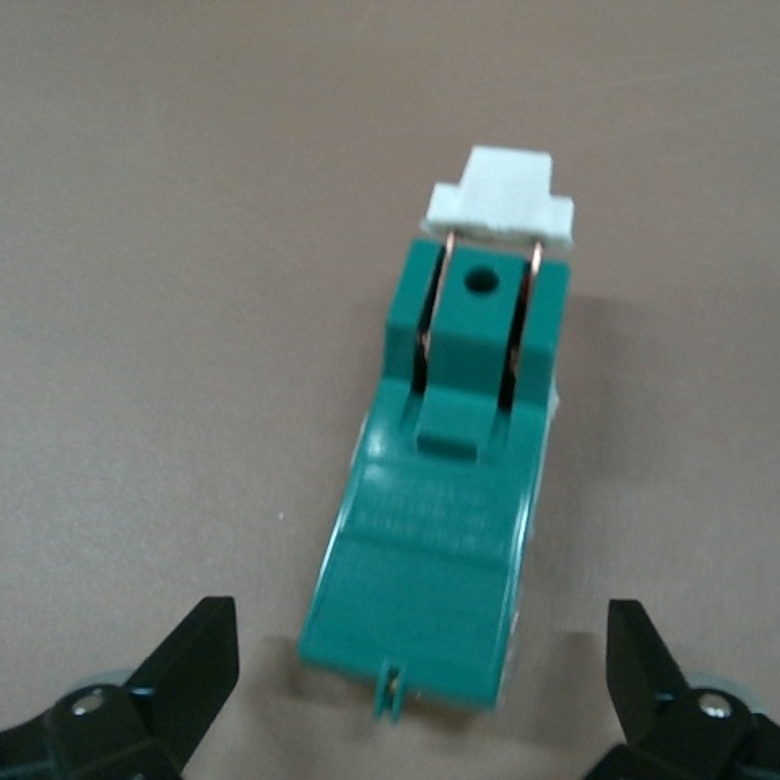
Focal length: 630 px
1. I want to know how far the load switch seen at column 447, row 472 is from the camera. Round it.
15 cm
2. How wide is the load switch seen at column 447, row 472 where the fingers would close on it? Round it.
4 cm
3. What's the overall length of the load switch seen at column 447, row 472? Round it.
14 cm
